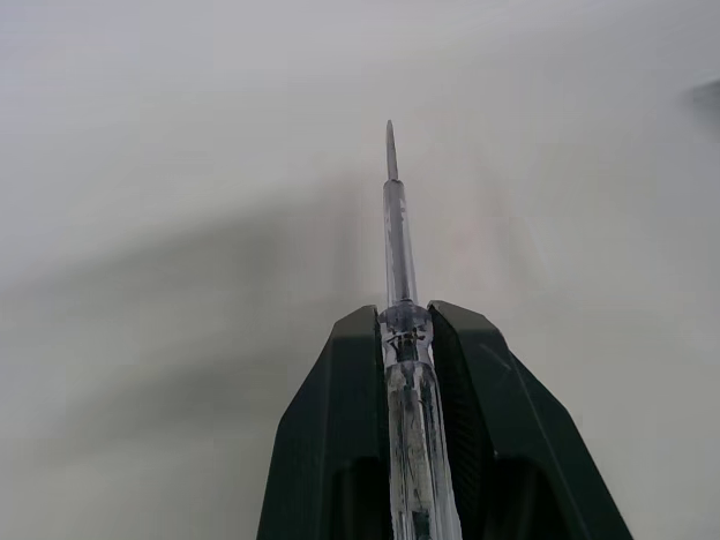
**Question:** Looking at this photo, is the point at (337, 366) or the point at (327, 234) farther from where the picture was taken?
**Answer:** point at (327, 234)

**Question:** The point at (359, 406) is how far from the camera (inches)? Digits only.
**Answer:** 2.5

**Question:** What's the depth of the point at (444, 327) in this frame (inches)? Digits only.
**Answer:** 3.4

